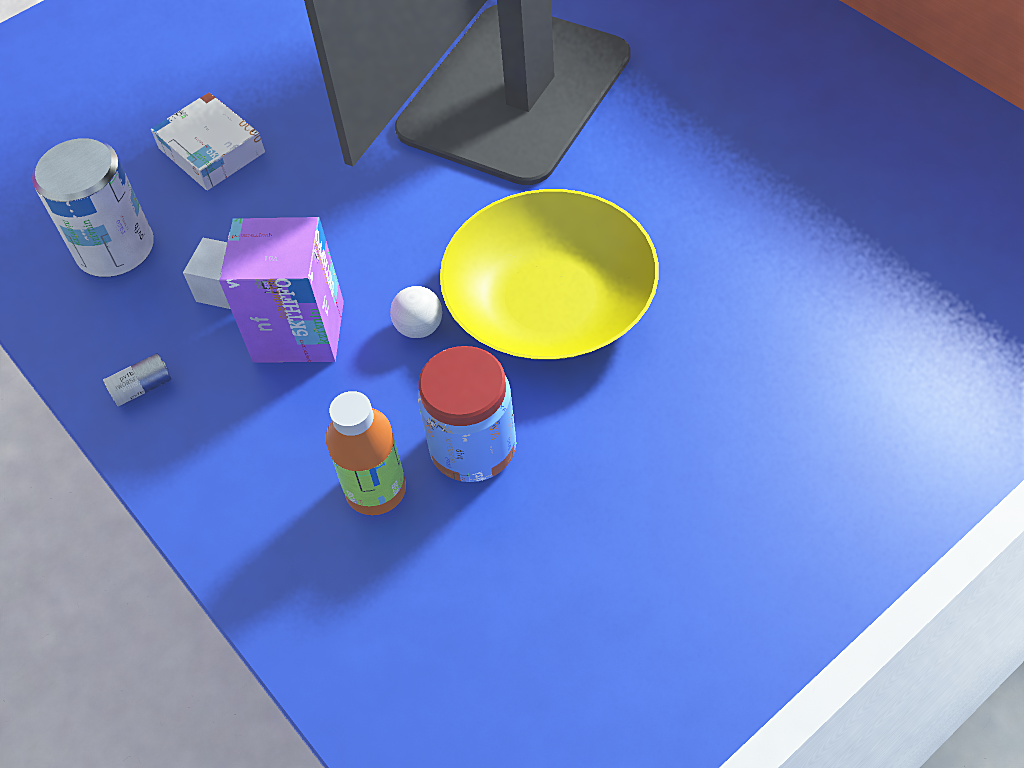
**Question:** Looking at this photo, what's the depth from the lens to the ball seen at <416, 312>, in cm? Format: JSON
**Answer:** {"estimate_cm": 102.5}

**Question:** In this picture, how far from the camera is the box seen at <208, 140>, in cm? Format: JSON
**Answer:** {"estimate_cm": 117.3}

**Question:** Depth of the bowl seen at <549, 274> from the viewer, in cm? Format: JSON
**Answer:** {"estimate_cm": 108.4}

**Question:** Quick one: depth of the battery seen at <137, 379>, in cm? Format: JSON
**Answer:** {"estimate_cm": 102.5}

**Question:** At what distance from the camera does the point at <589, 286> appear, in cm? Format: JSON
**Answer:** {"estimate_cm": 107.4}

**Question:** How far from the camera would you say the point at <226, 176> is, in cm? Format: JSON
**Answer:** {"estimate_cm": 118.0}

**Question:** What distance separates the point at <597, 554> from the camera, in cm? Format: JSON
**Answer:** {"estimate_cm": 93.3}

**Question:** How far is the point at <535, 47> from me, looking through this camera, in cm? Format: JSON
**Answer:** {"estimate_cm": 115.0}

